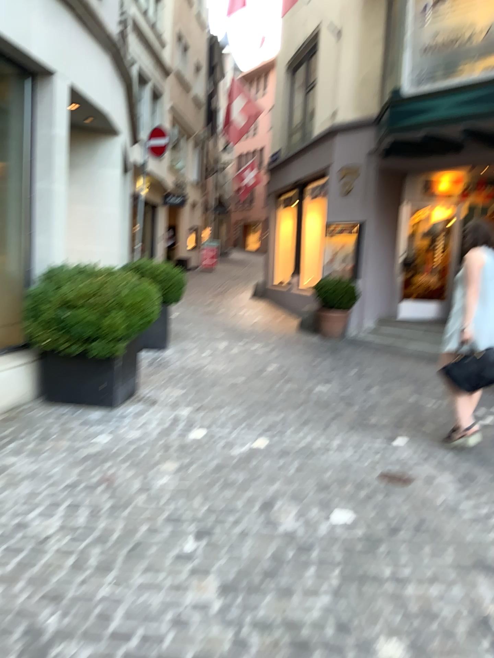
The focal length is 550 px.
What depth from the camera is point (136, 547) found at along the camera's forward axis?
2.46 metres

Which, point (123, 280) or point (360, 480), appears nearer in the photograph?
point (360, 480)

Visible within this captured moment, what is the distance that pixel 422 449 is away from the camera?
148 inches

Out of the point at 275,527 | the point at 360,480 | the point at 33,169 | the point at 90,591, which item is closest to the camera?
the point at 90,591

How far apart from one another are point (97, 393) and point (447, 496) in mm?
2663

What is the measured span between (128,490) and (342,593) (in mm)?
1288

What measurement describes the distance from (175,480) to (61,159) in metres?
3.03

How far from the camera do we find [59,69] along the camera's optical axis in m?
4.57

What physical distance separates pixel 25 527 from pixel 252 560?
42.4 inches

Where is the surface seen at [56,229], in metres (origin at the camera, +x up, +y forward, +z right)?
(0.80, 4.68, -1.62)

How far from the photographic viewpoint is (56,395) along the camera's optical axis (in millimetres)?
4371

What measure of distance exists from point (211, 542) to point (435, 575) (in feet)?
3.33

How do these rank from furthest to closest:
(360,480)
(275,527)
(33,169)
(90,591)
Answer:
(33,169) > (360,480) > (275,527) > (90,591)

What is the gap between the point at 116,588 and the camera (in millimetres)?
2145

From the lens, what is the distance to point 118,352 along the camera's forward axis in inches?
169

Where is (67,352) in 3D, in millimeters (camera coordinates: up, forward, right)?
(-235, 4219, -1384)

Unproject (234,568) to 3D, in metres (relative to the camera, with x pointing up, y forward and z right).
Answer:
(-1.08, 2.38, -0.05)

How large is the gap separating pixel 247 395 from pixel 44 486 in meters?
2.22

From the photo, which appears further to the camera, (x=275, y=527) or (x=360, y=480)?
(x=360, y=480)

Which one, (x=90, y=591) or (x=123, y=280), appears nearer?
(x=90, y=591)

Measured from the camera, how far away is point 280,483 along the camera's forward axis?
3297mm

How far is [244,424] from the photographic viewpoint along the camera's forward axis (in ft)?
14.2

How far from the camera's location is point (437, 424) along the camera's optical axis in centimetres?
406
